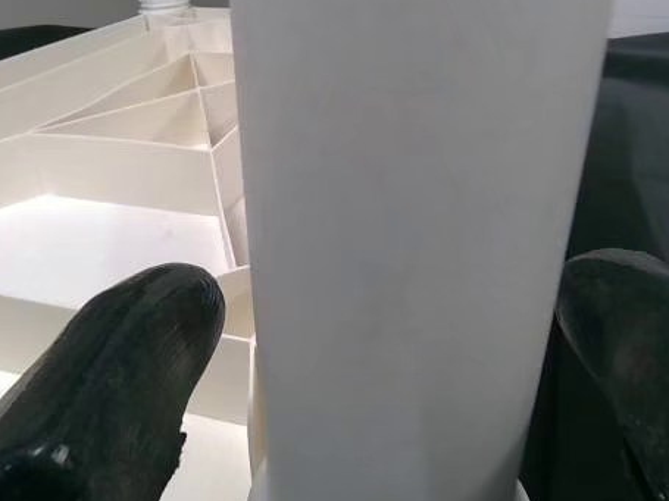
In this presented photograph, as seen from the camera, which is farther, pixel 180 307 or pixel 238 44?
pixel 180 307

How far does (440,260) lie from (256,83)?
0.087 feet

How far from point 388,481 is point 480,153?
0.04m

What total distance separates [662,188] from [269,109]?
23.5 cm

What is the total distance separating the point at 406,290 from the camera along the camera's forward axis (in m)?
0.06

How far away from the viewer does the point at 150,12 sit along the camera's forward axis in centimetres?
54.5

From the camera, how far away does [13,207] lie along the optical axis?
0.30m

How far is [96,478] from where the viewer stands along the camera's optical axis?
62 mm

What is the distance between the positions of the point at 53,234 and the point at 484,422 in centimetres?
26.1

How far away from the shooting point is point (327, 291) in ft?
0.22

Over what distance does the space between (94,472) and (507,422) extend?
0.156 feet

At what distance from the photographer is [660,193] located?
0.24 metres

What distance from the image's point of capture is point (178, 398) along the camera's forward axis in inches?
3.34

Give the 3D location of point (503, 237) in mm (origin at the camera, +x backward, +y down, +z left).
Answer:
(-61, -1, -18)

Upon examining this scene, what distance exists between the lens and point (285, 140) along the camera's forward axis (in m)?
0.06

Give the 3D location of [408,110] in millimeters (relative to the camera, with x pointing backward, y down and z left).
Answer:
(-55, -13, -7)

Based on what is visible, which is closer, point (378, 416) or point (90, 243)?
point (378, 416)

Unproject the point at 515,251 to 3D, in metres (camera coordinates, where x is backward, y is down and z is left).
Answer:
(-0.063, 0.000, -0.019)

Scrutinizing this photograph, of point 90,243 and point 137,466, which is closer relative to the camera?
point 137,466

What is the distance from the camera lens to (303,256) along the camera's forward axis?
0.217 ft

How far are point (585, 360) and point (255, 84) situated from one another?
2.57 inches

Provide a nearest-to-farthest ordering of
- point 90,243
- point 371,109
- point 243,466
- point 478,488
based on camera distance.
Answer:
point 371,109 → point 478,488 → point 243,466 → point 90,243

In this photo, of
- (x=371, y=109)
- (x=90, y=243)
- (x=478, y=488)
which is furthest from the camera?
(x=90, y=243)
